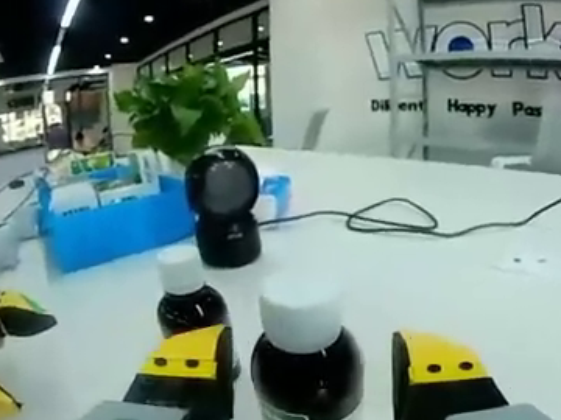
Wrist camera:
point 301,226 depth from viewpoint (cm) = 50.1
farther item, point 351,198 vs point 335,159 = point 335,159
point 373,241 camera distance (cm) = 42.1
